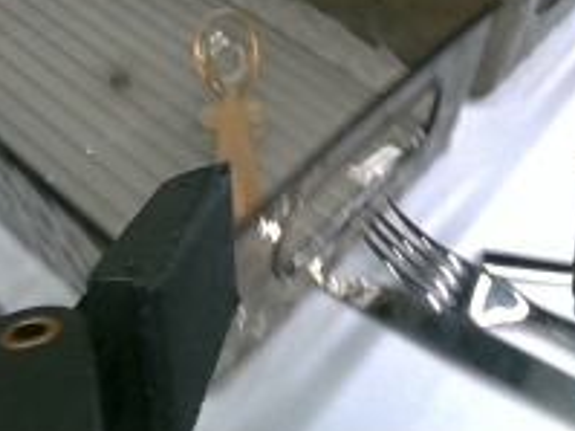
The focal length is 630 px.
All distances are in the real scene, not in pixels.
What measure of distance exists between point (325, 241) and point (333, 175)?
3.5cm

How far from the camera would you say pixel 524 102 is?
28.4 centimetres

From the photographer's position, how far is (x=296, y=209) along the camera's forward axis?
17.0 centimetres

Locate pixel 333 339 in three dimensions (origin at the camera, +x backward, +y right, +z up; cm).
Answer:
(-21.7, 1.6, -4.2)

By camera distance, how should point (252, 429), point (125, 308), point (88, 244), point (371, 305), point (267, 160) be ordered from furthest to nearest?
point (267, 160), point (371, 305), point (252, 429), point (88, 244), point (125, 308)

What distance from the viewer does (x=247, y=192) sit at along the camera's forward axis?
0.798 feet

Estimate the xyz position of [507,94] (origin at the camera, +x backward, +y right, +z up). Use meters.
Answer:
(-0.287, 0.105, 0.058)

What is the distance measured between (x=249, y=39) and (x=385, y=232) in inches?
4.77

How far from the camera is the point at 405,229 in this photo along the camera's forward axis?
0.24m

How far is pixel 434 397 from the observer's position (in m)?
0.21

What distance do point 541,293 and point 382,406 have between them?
0.246ft

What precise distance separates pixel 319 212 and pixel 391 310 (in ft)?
0.18

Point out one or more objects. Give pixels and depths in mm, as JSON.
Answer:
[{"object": "small wooden spoon", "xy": [226, 99], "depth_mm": 272}]

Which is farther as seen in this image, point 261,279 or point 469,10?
point 469,10

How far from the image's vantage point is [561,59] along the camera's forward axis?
0.30 metres

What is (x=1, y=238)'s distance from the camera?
23.5cm

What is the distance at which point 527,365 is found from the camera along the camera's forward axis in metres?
0.21

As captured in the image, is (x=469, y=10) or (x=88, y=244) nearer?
(x=88, y=244)
